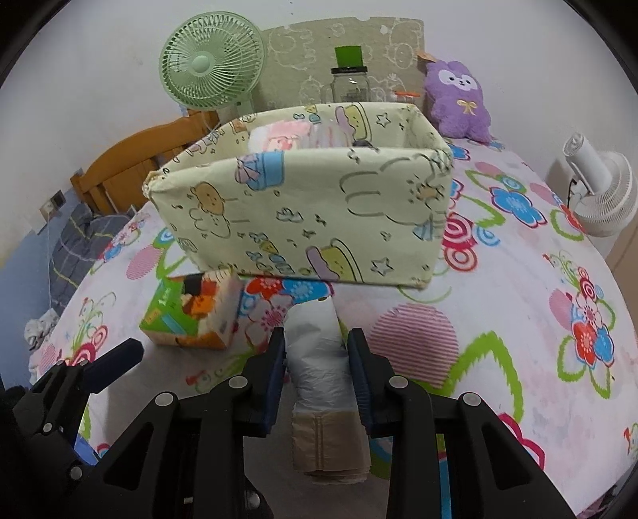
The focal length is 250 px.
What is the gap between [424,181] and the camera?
0.101 metres

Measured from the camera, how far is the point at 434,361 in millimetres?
126

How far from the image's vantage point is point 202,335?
139 mm

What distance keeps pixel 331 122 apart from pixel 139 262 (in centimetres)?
26.9

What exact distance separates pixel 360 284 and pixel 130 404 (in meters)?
0.199

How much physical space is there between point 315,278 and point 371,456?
12.0cm

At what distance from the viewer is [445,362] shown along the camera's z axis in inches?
4.86

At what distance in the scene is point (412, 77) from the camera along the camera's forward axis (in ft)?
1.351

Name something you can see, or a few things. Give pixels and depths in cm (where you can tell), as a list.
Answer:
- basket (299, 212): 13.2 cm
- tissue pack (191, 315): 14.8 cm
- purple plush toy (459, 96): 33.1 cm
- white fan (602, 188)
- glass jar (351, 86)

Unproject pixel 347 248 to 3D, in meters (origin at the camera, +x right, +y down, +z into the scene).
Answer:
(0.018, -0.015, 0.144)

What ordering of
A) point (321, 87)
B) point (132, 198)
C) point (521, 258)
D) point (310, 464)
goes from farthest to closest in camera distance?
point (132, 198) → point (321, 87) → point (521, 258) → point (310, 464)

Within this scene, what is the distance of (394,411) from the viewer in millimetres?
68

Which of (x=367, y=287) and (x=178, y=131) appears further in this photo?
(x=178, y=131)

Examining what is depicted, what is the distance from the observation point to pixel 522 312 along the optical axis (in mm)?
130

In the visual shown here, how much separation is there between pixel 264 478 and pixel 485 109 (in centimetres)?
63.5

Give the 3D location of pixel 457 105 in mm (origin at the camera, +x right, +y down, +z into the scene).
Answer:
(274, -330, 339)

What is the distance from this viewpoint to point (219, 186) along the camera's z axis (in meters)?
0.123
